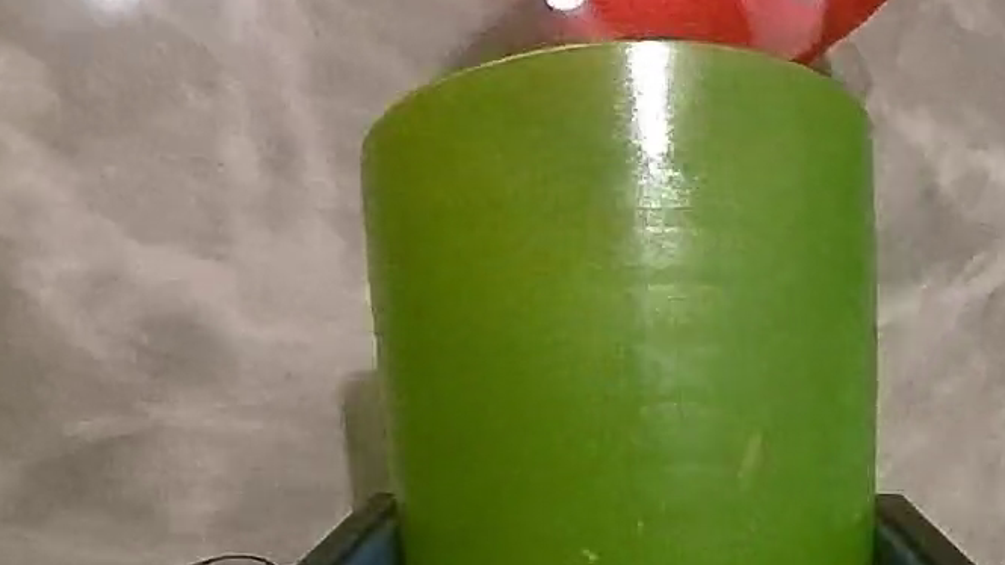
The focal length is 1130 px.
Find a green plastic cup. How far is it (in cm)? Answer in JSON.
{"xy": [620, 250], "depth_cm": 11.4}
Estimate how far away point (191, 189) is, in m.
0.223
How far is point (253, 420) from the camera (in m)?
0.206
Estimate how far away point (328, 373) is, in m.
0.213
